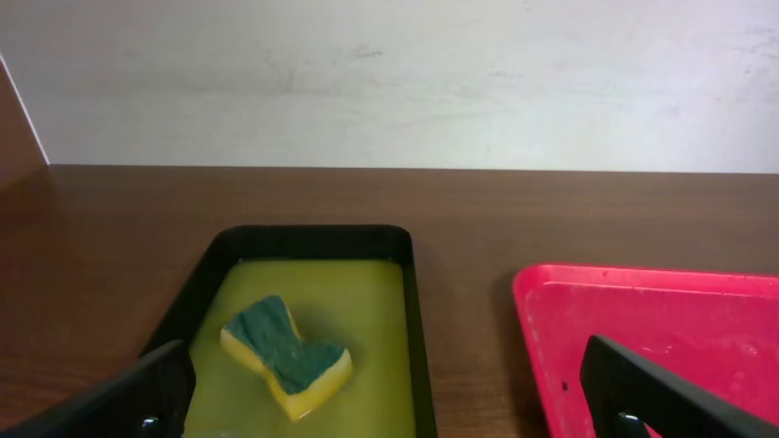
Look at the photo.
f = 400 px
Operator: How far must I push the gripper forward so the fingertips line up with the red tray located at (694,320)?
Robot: Approx. 19.7 cm
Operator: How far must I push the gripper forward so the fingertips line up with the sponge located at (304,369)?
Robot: Approx. 12.0 cm
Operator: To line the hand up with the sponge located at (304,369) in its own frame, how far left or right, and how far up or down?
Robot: Left: 5.6 cm, down: 13.1 cm
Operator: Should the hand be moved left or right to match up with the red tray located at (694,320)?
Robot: Right
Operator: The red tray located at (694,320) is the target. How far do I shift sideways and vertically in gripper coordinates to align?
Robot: Right: 26.4 cm, down: 15.6 cm
